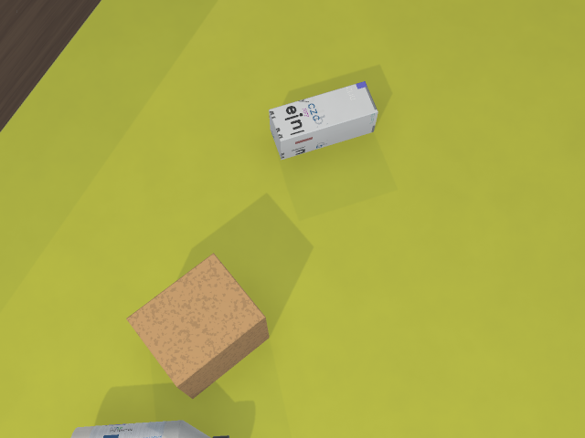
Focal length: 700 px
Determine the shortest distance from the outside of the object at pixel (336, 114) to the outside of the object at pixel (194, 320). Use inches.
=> 5.4
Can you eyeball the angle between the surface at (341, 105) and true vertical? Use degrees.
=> 90
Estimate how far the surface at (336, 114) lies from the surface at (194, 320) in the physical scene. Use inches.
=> 9.8
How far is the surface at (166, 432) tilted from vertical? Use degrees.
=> 48
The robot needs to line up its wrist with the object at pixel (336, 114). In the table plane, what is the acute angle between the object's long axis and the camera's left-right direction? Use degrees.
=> 18
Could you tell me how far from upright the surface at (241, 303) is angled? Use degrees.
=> 90
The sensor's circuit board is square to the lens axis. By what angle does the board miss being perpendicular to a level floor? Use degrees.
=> 70
